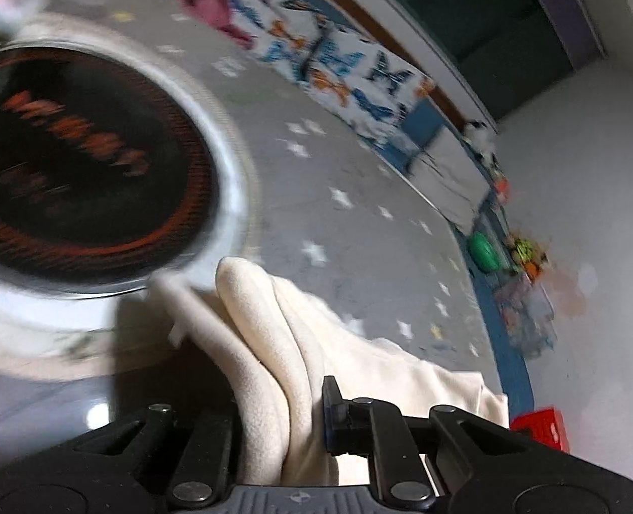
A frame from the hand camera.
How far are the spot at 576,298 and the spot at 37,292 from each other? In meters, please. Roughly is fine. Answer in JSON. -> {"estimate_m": 2.39}
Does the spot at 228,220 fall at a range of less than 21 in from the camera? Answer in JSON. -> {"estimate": true}
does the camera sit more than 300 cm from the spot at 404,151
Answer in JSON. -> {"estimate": false}
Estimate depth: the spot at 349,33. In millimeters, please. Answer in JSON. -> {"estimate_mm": 1541}
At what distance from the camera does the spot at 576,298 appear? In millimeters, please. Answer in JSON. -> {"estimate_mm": 1826}
